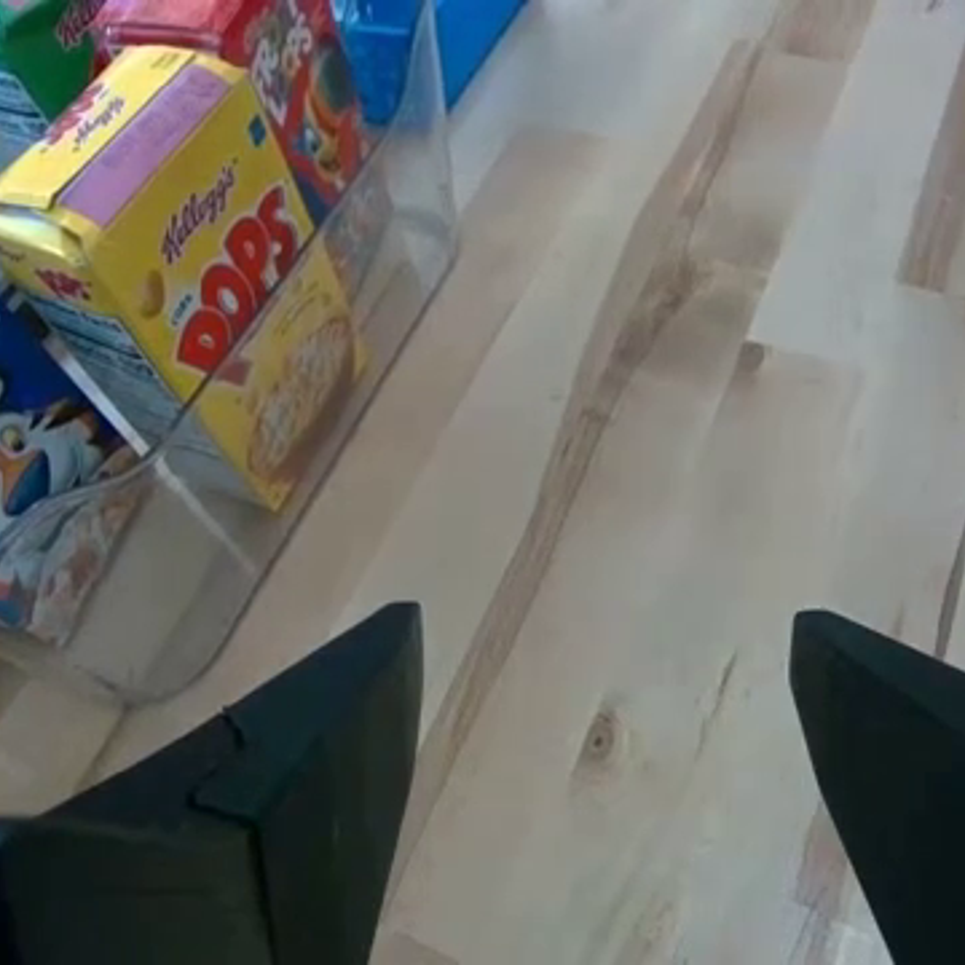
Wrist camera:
to avoid bumping into the yellow box at (143, 226), should the gripper go left or right?
(a) left
(b) right
Answer: (b)
If the gripper were moved 6.8 cm forward, would its fingertips pass beyond the yellow box at (143, 226)?
(a) No
(b) Yes
Answer: (a)
